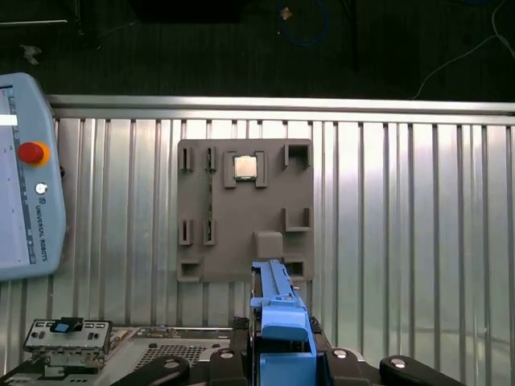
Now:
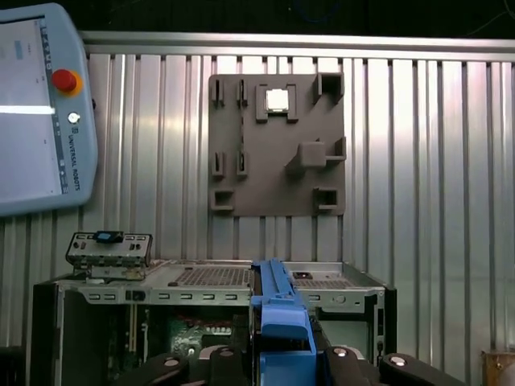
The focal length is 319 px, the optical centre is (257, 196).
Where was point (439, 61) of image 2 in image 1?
[410, 123]
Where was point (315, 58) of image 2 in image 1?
[284, 121]
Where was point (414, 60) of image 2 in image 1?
[385, 123]
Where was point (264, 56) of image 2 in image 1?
[234, 120]
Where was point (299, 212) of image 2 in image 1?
hidden
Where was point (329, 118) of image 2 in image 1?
[298, 183]
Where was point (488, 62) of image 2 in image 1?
[458, 124]
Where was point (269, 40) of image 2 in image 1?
[238, 104]
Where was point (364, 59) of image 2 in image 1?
[335, 122]
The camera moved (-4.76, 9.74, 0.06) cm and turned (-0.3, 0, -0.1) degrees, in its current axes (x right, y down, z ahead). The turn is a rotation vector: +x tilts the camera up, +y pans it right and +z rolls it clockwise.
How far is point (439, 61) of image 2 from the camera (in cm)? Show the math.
Same point in image 1: (410, 123)
Lens distortion: small
Without the rotation = (410, 123) rotated by (0.3, 0, 0.1) degrees = (410, 122)
Shift in y = 122 - 61 = 61 px
Pixels from centre = 122 - 196 = -74 px
Depth = (focal length * move down - pixels from centre * move ahead) / shift = (319 * 9.74 - (-74) * 0.06) / 61 = (3107.06 - (-4.44)) / 61 = 3111.5 / 61 = 51.0 cm
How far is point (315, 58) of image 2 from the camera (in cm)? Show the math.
Same point in image 1: (284, 121)
Lens distortion: small
Without the rotation = (284, 121) rotated by (0.3, 0, 0.1) degrees = (284, 119)
Shift in y = 119 - 58 = 61 px
Pixels from centre = 119 - 196 = -77 px
Depth = (focal length * move down - pixels from centre * move ahead) / shift = (319 * 9.74 - (-77) * 0.06) / 61 = (3107.06 - (-4.62)) / 61 = 3111.68 / 61 = 51.0 cm
